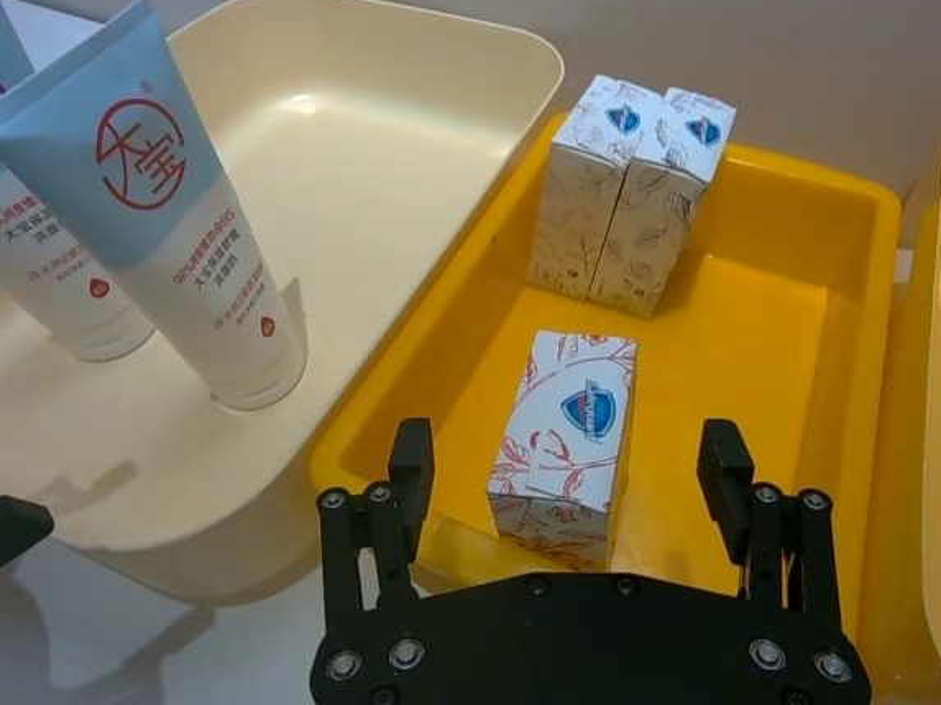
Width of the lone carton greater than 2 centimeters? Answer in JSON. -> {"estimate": true}
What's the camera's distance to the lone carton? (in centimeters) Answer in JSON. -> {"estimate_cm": 19.2}
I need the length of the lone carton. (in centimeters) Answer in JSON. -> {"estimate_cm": 6.9}
